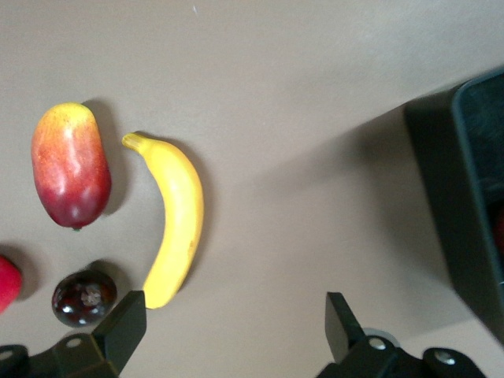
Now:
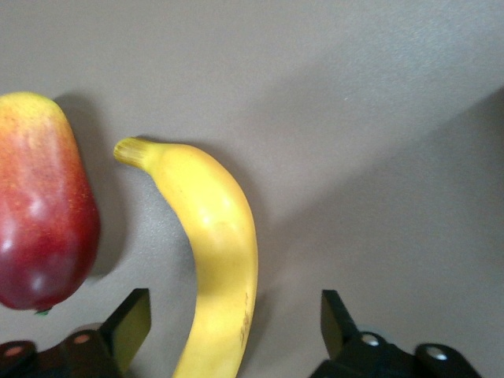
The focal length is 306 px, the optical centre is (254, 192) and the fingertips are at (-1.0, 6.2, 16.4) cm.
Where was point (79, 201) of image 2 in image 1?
[101, 169]
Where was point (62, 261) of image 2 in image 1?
[89, 202]
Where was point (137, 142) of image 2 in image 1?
[136, 137]
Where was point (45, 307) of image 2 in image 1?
[78, 227]
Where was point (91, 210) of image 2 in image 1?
[107, 174]
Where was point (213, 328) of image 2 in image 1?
[172, 247]
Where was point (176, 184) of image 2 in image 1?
[157, 165]
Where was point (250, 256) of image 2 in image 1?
[197, 209]
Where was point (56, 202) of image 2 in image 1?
[89, 169]
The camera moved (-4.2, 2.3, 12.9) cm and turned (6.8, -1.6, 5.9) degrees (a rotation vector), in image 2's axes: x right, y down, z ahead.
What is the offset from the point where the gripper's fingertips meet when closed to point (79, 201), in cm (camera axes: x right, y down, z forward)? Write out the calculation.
Match in image 1: (101, 169)
Lens distortion: small
Corrected for the turn = (101, 169) rotated by (-6.8, 1.6, -5.9) degrees = (112, 221)
Disparity in x = 112 − 79 = 33 px
Pixels from centre = 112 − 254 = -142 px
Depth = (focal length × move right − pixels from centre × move ahead) ÷ disparity = (306 × (-4.2) − (-142) × 12.9) ÷ 33 = (-1285.2 − (-1831.8)) ÷ 33 = 546.6 ÷ 33 = 16.6 cm
Right of the camera = (x − centre x) × depth ÷ focal length = (79 − 254) × 16.6 ÷ 306 = -9.5 cm
Down from the camera = (y − centre y) × depth ÷ focal length = (201 − 192) × 16.6 ÷ 306 = 0.5 cm
From the fingertips = (right, down, depth) − fingertips = (-9.5, 0.5, 16.6) − (-1.0, 6.2, 16.4) = (-8.5, -5.7, 0.2) cm
Between the fingers? no
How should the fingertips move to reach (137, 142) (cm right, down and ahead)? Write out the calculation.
Match in image 1: (136, 137)
Lens distortion: small
Corrected for the turn = (136, 137) rotated by (-6.8, 1.6, -5.9) degrees = (144, 186)
Disparity in y = 186 − 142 = 44 px
Pixels from centre = 186 − 192 = -6 px
Depth = (focal length × move down − pixels from centre × move ahead) ÷ disparity = (306 × 2.3 − (-6) × 12.9) ÷ 44 = (703.8 − (-77.4)) ÷ 44 = 781.2 ÷ 44 = 17.8 cm
Right of the camera = (x − centre x) × depth ÷ focal length = (137 − 254) × 17.8 ÷ 306 = -6.8 cm
Down from the camera = (y − centre y) × depth ÷ focal length = (142 − 192) × 17.8 ÷ 306 = -2.9 cm
From the fingertips = (right, down, depth) − fingertips = (-6.8, -2.9, 17.8) − (-1.0, 6.2, 16.4) = (-5.8, -9.1, 1.4) cm
Between the fingers? no
